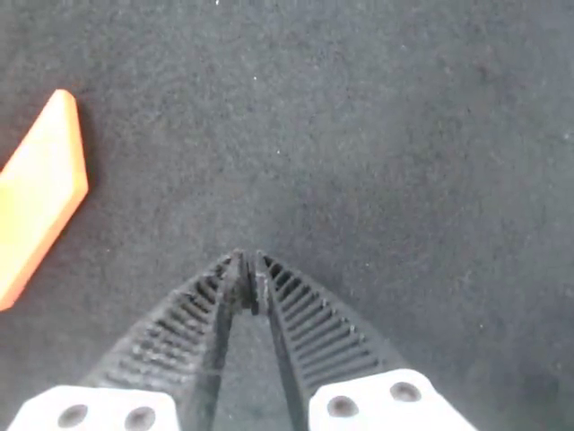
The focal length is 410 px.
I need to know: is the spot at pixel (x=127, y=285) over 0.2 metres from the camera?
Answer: No
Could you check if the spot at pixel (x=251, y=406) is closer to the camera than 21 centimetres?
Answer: Yes
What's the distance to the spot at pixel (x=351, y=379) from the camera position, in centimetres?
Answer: 8.2 centimetres
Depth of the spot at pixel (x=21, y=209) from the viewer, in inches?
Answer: 5.3 inches
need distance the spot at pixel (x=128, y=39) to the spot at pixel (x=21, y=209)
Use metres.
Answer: 0.068 metres
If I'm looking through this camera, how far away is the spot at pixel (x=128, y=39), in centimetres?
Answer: 14.4 centimetres
